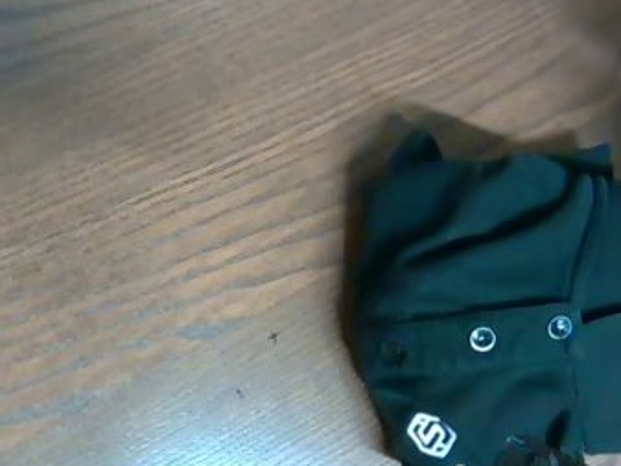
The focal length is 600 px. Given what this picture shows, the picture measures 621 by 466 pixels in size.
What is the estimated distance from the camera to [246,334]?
0.35m

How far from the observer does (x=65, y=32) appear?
1.134 feet

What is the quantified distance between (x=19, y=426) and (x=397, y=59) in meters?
0.33

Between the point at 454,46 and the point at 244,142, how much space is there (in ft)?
0.53

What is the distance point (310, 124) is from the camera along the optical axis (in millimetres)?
385

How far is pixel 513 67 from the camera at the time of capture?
438 millimetres

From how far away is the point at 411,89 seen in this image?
412 mm

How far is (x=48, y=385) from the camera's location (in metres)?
0.31

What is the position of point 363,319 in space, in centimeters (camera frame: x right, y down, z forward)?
(3.0, 5.1, 35.8)

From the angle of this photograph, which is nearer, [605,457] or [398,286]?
[398,286]

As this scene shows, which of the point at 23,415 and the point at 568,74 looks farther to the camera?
the point at 568,74

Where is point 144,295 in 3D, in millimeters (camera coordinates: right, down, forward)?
(-96, 36, 335)

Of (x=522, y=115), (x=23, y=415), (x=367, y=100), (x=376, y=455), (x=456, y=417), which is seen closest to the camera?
(x=23, y=415)

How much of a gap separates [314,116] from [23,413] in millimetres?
247

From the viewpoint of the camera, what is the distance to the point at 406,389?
33.9 cm

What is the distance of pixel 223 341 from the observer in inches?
13.57

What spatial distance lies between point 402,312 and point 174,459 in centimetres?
15.3

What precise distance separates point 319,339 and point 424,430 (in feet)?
0.25

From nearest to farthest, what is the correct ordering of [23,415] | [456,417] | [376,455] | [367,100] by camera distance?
[23,415], [456,417], [376,455], [367,100]

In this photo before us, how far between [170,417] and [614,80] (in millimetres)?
382

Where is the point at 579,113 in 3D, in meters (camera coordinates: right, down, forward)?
(0.181, -0.082, 0.449)

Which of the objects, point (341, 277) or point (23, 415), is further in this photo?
point (341, 277)

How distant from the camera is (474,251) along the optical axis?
0.35m
